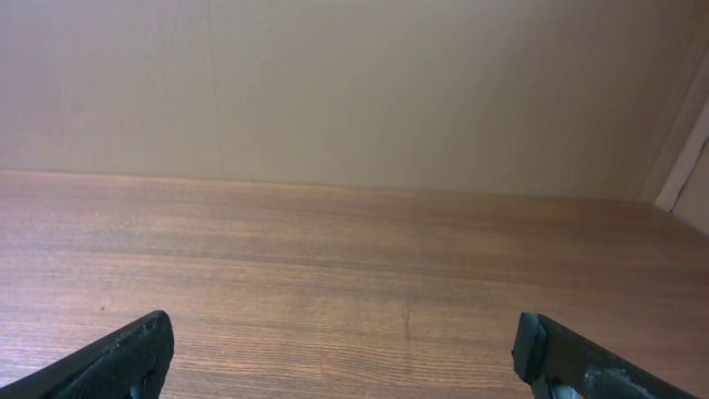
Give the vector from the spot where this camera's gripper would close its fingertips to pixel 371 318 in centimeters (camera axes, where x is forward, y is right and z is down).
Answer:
(25.7, 2.0, 8.2)

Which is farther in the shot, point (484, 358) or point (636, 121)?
point (636, 121)

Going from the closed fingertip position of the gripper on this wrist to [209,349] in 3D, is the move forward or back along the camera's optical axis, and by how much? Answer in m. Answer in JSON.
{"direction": "forward", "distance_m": 0.214}

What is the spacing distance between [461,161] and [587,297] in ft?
0.93

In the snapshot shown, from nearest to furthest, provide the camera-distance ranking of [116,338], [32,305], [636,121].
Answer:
[116,338], [32,305], [636,121]

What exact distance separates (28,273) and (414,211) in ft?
1.59

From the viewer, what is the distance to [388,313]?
1.182 ft

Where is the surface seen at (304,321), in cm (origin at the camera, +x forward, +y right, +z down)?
(34.4, -4.5, 11.8)

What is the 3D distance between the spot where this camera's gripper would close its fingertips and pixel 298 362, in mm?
236

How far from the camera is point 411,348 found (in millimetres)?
322

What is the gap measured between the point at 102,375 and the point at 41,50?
69.2cm

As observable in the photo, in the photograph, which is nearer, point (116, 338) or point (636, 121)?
point (116, 338)

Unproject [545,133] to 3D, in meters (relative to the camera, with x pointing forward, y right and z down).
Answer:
(0.582, 0.317, -0.106)

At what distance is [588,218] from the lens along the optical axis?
1.843 feet

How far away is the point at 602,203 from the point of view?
2.018 ft

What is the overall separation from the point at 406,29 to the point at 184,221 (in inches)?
16.50

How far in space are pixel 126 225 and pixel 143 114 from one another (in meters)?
0.20

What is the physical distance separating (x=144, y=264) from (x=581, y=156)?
26.23 inches

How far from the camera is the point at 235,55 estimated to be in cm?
54.3

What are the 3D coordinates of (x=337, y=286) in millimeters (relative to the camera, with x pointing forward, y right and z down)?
(392, -15, 95)

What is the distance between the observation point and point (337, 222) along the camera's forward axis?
0.52 metres

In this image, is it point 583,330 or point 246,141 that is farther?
point 246,141

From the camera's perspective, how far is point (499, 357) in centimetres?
31.6

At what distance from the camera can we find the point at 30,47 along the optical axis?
54.4 centimetres

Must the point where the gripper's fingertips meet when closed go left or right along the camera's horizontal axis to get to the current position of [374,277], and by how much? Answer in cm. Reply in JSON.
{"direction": "right", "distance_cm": 2.7}

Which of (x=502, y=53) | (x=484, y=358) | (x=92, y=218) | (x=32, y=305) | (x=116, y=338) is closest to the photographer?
(x=116, y=338)

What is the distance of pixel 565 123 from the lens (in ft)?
1.88
